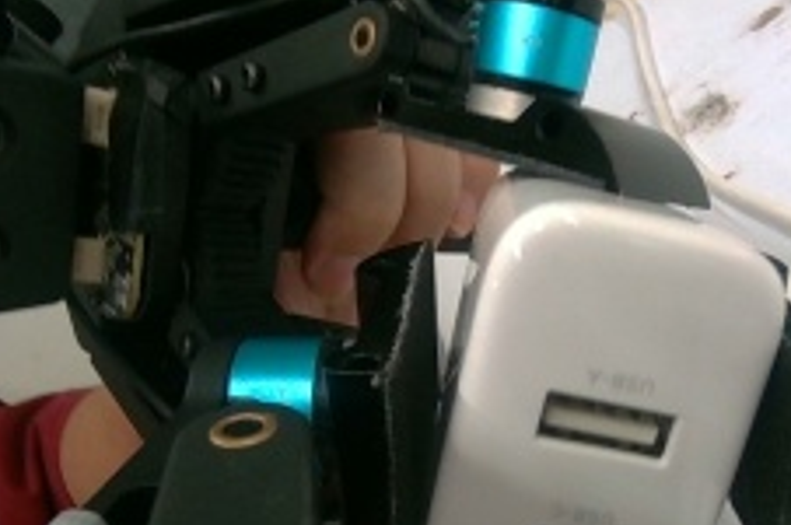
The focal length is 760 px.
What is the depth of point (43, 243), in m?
0.14
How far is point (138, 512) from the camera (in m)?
0.08
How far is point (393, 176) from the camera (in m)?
0.17
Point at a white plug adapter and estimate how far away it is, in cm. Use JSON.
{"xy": [621, 320], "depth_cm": 8.4}
